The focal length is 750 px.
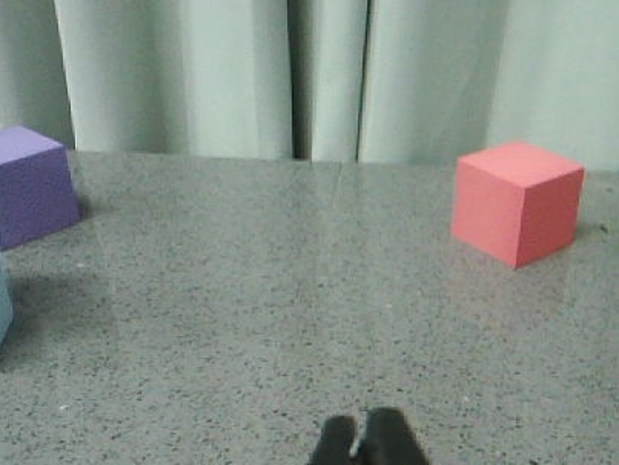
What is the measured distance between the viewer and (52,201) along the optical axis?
0.55m

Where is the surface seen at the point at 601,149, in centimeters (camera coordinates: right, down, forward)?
(25.2, -7.2, 64.4)

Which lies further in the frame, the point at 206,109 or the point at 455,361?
the point at 206,109

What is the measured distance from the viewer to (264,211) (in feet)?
1.91

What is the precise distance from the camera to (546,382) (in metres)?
0.39

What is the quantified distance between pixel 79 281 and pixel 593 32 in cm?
43.7

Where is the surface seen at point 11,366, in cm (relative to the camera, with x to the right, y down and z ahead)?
(-15.9, 7.2, 41.8)

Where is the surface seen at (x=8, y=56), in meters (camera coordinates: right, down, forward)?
(-0.261, -0.153, 0.693)

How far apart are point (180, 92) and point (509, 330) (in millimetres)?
399

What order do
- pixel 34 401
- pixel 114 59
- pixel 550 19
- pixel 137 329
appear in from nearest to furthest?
pixel 34 401, pixel 137 329, pixel 550 19, pixel 114 59

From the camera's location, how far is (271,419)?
1.223 feet

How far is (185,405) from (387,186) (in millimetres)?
295

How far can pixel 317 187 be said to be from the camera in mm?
619

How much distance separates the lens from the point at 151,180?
639mm

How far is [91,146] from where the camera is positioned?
70.1 centimetres

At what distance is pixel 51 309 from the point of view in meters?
0.47

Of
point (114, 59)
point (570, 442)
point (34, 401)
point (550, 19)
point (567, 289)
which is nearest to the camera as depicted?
point (570, 442)

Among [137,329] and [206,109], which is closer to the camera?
[137,329]

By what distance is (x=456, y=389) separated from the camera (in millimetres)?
390

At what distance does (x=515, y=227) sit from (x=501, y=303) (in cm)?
5.6

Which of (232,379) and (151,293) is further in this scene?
(151,293)

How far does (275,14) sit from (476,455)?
40.8cm

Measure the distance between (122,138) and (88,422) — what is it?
1.239 ft
